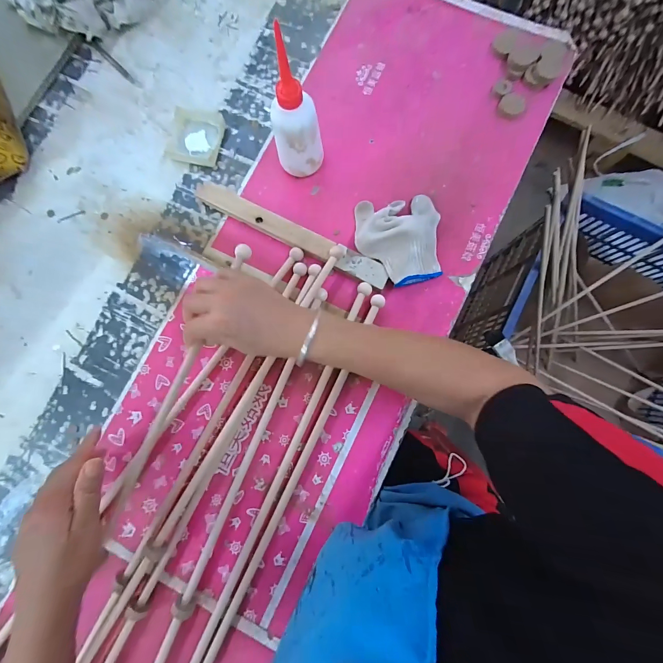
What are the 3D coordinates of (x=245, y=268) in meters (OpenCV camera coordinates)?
(-0.112, -0.082, 0.409)

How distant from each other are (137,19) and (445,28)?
0.47 metres

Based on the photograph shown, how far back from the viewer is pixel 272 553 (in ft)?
1.26

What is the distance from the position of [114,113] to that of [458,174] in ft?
1.71

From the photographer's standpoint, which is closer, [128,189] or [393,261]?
[393,261]

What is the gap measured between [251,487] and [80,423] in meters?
0.24

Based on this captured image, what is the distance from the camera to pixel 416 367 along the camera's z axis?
0.33 metres

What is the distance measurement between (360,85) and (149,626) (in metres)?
0.77

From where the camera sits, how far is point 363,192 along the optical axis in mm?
453

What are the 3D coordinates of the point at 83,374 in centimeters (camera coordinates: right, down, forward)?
(-33.3, 5.8, 42.2)

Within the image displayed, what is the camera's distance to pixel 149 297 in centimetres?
43.7

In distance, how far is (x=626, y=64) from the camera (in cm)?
91.9

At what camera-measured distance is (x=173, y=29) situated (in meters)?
0.49

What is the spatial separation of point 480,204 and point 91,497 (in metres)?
0.57

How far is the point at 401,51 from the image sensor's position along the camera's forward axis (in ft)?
1.57

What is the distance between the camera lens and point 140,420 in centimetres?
41.6

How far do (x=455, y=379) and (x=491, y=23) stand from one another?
1.812ft

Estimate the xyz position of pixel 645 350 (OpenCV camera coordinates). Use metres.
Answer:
(0.932, 0.055, 0.934)

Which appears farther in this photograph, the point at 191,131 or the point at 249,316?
the point at 191,131

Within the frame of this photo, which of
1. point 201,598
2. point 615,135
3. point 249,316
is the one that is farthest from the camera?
point 615,135

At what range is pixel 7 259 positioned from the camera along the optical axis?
1.479 ft

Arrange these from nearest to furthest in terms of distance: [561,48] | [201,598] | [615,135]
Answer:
1. [201,598]
2. [561,48]
3. [615,135]

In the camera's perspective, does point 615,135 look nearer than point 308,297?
No
